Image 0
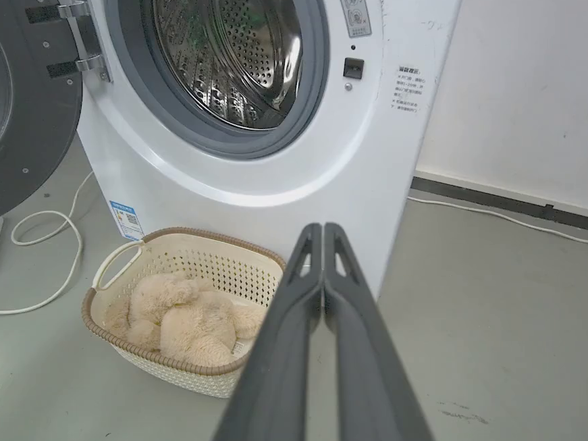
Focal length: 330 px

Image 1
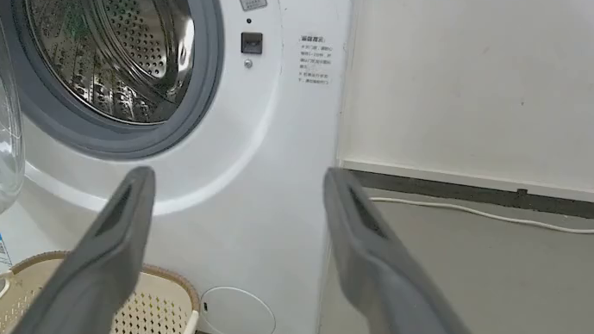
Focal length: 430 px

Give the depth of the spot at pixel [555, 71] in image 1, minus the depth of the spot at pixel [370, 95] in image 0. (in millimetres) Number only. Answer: 512
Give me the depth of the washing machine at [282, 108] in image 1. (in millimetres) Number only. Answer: 437
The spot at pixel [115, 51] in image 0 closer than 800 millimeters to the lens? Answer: Yep.
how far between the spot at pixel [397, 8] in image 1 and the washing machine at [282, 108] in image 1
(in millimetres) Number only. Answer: 559
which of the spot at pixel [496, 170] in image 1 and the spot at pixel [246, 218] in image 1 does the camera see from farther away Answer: spot at pixel [496, 170] in image 1
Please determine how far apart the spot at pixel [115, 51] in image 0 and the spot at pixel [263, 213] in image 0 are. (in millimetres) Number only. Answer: 333
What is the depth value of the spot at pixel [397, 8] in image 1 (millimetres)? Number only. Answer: 884
